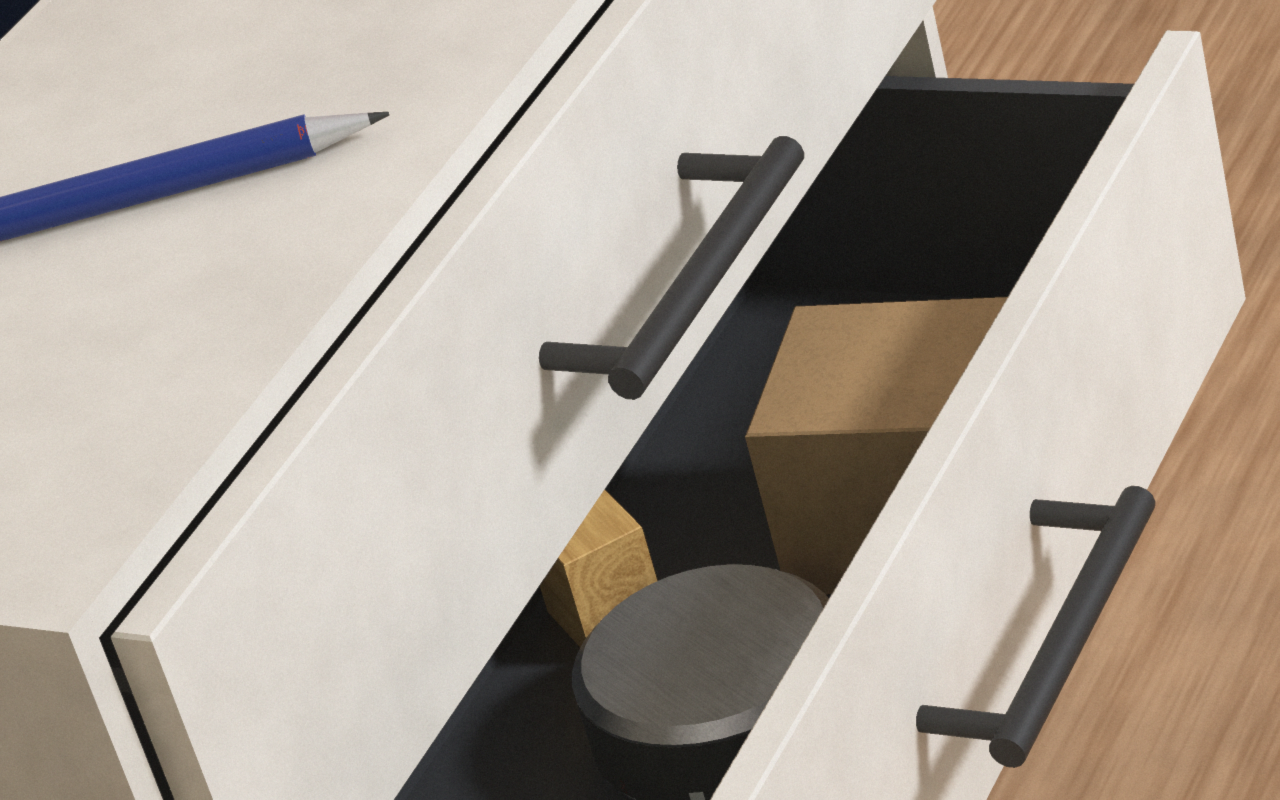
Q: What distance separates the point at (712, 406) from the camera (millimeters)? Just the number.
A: 1345
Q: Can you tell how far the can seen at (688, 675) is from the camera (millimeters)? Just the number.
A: 1168
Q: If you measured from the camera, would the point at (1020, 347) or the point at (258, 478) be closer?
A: point at (258, 478)
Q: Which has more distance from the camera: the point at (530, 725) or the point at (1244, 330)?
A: point at (1244, 330)
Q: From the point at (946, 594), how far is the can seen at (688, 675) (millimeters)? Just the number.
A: 99
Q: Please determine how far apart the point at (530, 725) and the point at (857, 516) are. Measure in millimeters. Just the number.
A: 123
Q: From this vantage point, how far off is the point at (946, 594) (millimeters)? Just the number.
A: 1108
